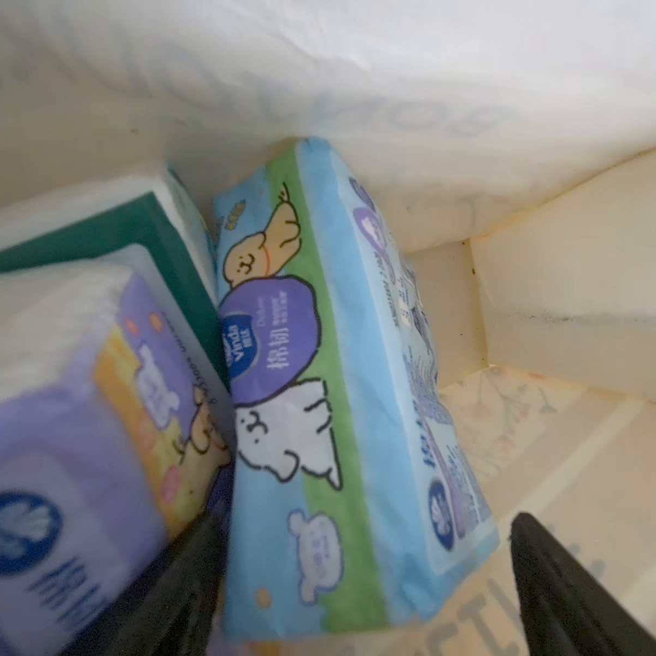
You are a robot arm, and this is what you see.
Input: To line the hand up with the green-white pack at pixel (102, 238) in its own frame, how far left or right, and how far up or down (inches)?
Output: The gripper should go 2.7 inches left and 2.5 inches up.
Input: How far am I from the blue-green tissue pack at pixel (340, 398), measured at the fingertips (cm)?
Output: 3.4 centimeters.
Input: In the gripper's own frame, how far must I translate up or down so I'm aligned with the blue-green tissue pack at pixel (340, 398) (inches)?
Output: Move the gripper 1.1 inches up.
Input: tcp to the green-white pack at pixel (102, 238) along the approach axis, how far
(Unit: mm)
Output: The green-white pack at pixel (102, 238): 32 millimeters.
